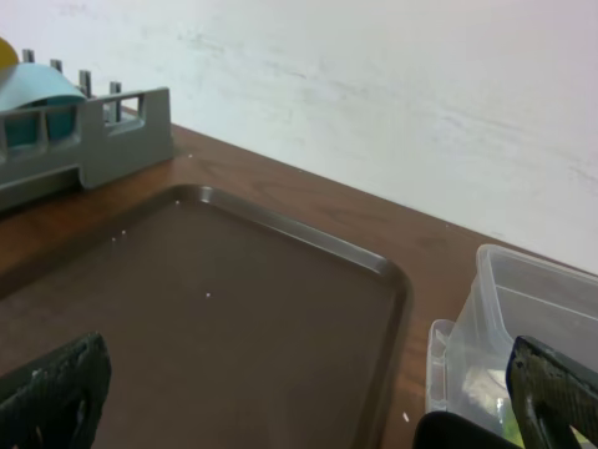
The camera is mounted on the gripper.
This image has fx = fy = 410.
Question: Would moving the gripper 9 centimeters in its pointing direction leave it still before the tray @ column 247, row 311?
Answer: Yes.

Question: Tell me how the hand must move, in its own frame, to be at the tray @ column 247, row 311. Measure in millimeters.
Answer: Left by 49 millimeters, then down by 141 millimeters, then forward by 211 millimeters.

